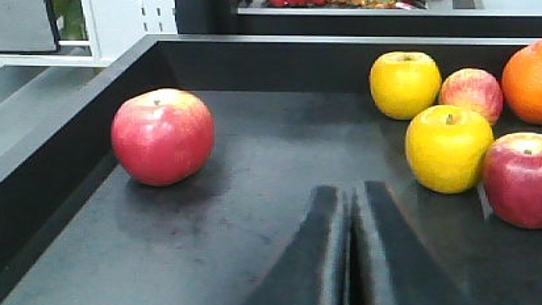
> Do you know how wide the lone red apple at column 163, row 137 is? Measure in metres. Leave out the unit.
0.096
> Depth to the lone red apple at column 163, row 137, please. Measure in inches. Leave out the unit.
23.8
